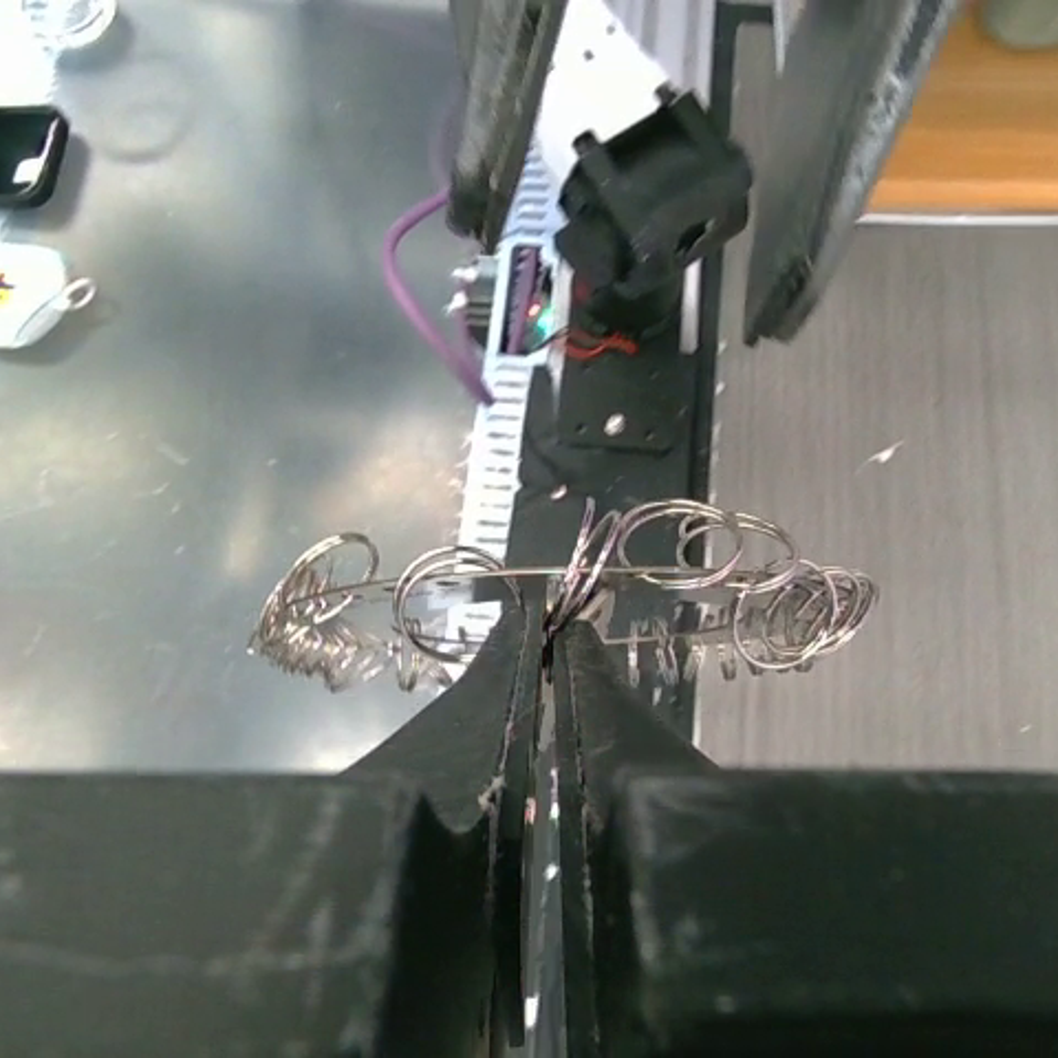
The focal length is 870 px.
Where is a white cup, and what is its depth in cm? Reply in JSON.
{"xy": [18, 292], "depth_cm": 51.7}
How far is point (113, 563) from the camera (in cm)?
49.4
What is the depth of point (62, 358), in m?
0.53
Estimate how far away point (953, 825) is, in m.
0.03
